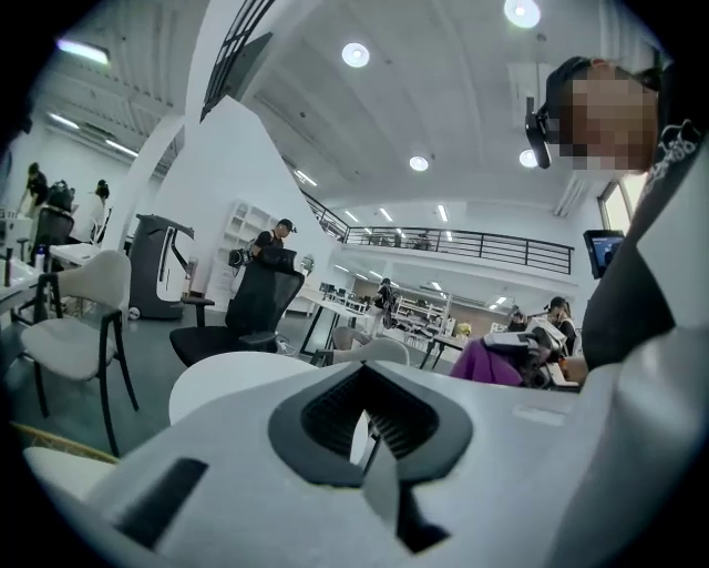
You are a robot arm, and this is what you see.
measured depth of point 394,208 ... 5.3m
which farther point 217,202 vs point 497,273 ... point 497,273
point 392,155 camera range ... 4.2m
far object point 506,366 vs point 485,155 ... point 485,155
viewer distance to point 493,374 ... 0.2m
